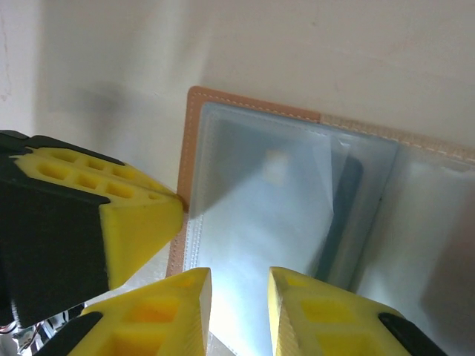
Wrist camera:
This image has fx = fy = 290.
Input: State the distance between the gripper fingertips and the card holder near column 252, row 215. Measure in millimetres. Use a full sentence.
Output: From the end effector fingertips to the card holder near column 252, row 215 it is 26 mm.
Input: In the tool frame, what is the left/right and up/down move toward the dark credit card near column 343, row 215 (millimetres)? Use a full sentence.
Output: In the wrist camera view, aligning the jaws with the dark credit card near column 343, row 215 takes a move of 32 mm to the right and 22 mm up.
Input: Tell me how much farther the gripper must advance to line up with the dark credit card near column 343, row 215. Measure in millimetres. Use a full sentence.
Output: The along-axis distance from the fingertips to the dark credit card near column 343, row 215 works out to 6 mm.
